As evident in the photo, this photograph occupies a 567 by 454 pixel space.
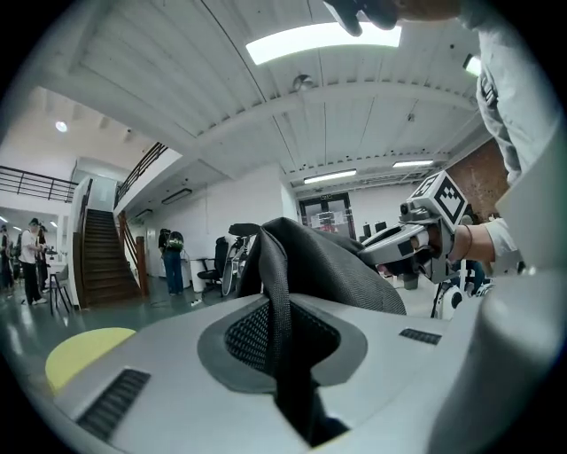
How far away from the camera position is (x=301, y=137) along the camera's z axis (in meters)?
2.08

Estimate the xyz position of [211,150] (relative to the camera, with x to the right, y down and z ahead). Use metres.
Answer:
(-1.248, -1.363, 2.028)

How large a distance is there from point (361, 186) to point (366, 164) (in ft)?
4.55

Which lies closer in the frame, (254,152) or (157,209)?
(254,152)

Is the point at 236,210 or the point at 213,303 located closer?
the point at 213,303

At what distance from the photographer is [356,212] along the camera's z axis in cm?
439.6

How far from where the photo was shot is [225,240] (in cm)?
280.0

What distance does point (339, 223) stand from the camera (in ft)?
15.03

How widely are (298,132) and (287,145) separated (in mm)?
369

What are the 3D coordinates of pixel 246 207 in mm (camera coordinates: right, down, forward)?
(-741, -423, 2768)

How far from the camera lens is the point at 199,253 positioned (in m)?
3.08

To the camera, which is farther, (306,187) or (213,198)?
(306,187)

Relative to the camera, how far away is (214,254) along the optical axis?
9.621 feet

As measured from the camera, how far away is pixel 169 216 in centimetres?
354.5

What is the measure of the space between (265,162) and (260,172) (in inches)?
9.48

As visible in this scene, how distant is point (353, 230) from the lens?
14.515 feet

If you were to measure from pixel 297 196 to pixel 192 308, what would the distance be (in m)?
4.25
